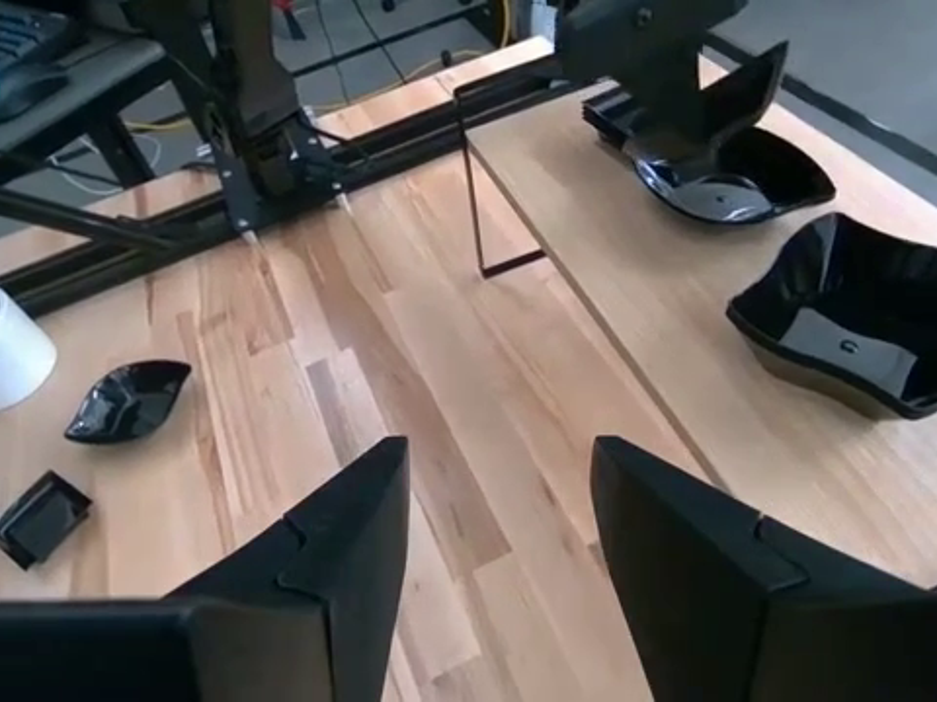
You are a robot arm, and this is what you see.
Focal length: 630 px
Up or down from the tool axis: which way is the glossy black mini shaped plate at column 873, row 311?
down

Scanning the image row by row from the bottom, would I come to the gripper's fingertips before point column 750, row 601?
no

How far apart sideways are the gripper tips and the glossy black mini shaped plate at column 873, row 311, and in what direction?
189 mm to the right

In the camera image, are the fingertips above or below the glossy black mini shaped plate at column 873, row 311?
below

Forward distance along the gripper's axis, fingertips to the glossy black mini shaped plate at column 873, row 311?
approximately 187 mm

